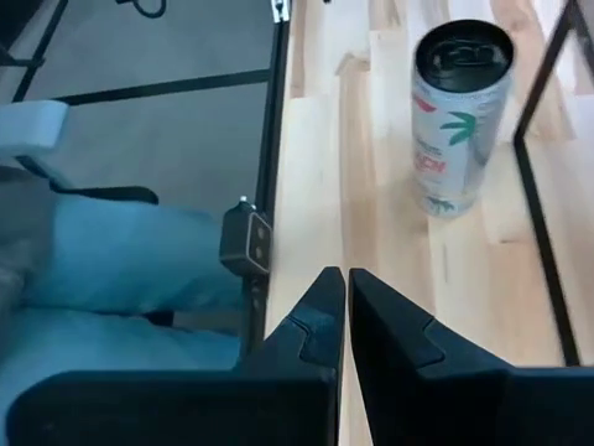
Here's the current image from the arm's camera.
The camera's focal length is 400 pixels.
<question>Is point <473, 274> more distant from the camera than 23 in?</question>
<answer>no</answer>
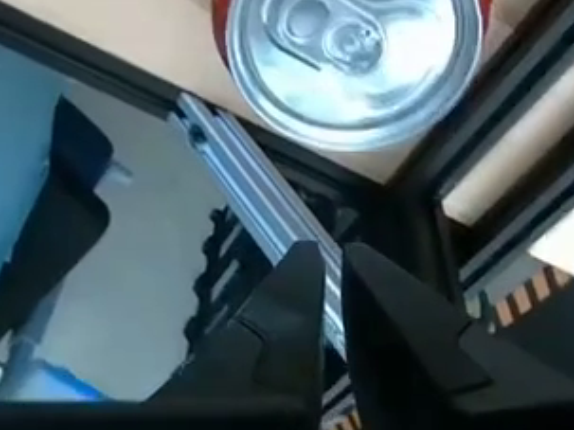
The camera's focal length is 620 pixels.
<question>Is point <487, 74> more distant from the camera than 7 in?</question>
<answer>yes</answer>
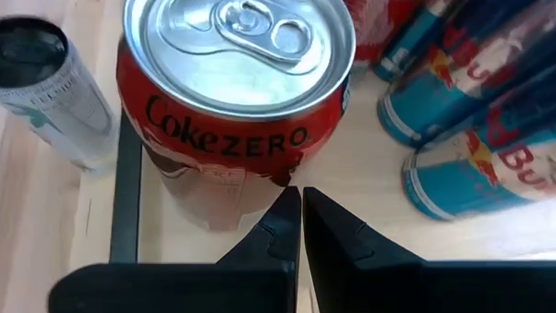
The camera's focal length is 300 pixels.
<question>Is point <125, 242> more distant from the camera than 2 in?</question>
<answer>yes</answer>
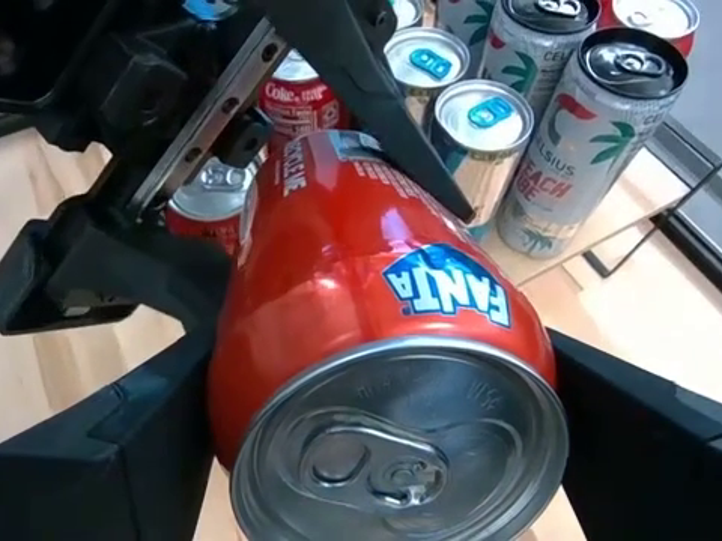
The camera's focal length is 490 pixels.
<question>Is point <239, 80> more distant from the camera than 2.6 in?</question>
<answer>yes</answer>
